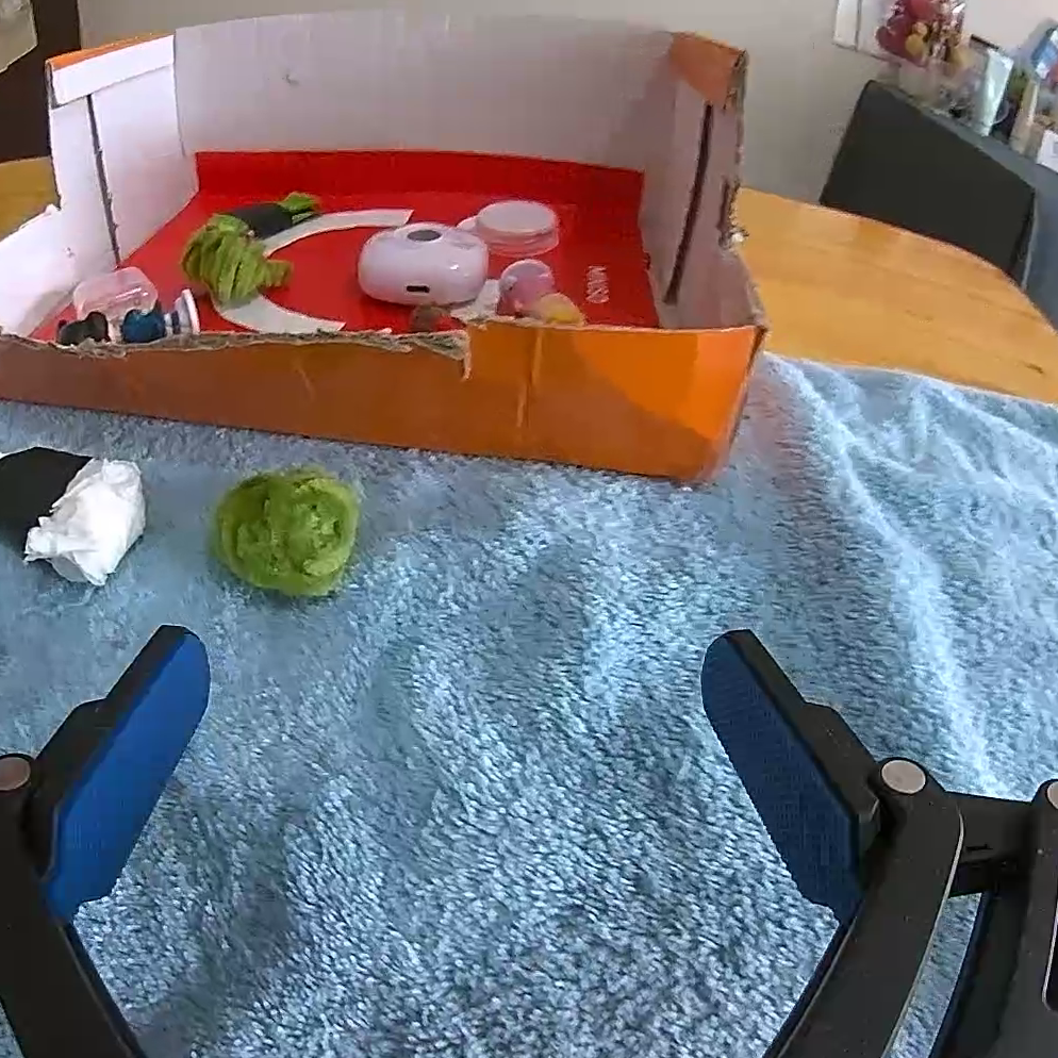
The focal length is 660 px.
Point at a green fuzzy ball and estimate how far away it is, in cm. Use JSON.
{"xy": [282, 527], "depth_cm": 14.3}
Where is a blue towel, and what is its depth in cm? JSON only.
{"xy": [453, 882], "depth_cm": 10.5}
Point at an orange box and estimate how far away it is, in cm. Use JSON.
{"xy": [648, 402], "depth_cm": 15.9}
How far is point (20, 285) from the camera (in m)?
0.228
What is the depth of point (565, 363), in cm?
14.9
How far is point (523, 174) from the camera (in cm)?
32.1
